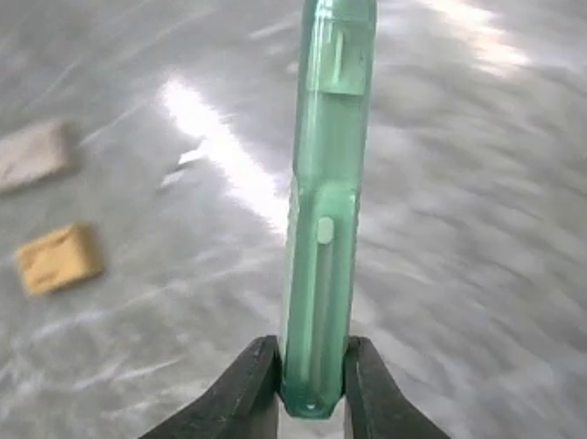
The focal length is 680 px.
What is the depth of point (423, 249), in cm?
25.5
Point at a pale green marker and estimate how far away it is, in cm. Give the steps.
Pixel: (340, 11)
Edges: (292, 186), (360, 190)
Size in the image = √((360 - 292)² + (190 - 186)²) = 68 px
Actual size ≈ 1.2 cm
Distance = focal length · actual size / size in the image = 680 · 1.2 / 68 = 12.0 cm
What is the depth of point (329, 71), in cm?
11.9
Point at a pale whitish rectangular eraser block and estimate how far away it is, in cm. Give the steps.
Pixel: (32, 154)
Edges: (7, 136), (23, 185)
Size in the image = √((23 - 7)² + (185 - 136)²) = 52 px
Actual size ≈ 2.2 cm
Distance = focal length · actual size / size in the image = 680 · 2.2 / 52 = 28.8 cm
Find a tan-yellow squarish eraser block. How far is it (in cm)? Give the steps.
Pixel: (63, 258)
Edges: (19, 272), (95, 245)
Size in the image = √((95 - 19)² + (272 - 245)²) = 81 px
Actual size ≈ 3.5 cm
Distance = focal length · actual size / size in the image = 680 · 3.5 / 81 = 29.4 cm
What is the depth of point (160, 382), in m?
0.292
